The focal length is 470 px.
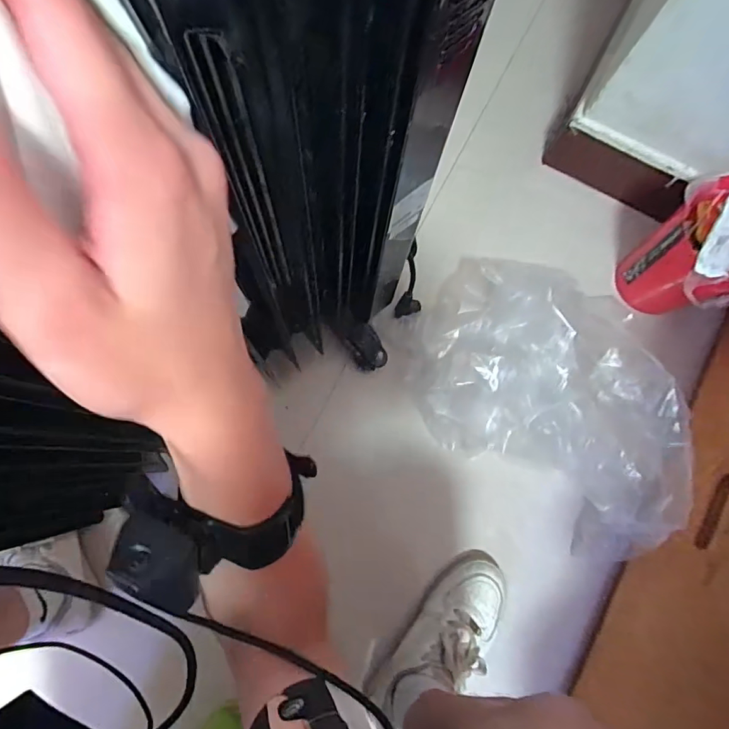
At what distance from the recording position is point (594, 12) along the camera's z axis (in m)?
0.884

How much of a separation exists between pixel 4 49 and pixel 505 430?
64.3 centimetres

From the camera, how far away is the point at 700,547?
580 millimetres

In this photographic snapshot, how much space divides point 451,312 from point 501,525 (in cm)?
32.6

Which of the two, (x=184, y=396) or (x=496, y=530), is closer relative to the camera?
(x=184, y=396)

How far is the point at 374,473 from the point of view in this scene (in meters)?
0.749

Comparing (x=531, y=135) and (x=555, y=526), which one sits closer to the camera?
(x=555, y=526)

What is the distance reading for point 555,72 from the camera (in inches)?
33.91

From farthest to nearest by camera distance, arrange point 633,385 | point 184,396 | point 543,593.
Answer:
point 543,593
point 633,385
point 184,396

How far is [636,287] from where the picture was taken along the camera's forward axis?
0.740m

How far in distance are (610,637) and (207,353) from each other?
735 mm

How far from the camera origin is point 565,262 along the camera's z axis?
80.8cm

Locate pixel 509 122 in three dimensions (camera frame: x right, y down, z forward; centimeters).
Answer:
(24.3, -40.9, 85.0)

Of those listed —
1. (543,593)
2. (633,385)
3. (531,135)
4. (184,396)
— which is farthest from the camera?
(531,135)

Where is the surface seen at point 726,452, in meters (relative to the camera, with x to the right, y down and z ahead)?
(0.455, 0.113, 0.617)

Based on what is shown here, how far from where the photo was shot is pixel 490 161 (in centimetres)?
86.1

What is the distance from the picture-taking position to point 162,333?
0.140 meters

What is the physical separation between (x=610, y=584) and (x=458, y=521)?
22.4 cm

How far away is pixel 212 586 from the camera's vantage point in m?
0.287

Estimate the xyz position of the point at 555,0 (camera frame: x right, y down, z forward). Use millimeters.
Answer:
(330, -634, 892)

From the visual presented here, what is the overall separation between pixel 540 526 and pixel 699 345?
1.141ft

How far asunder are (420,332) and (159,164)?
0.572m

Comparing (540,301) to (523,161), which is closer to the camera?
(540,301)
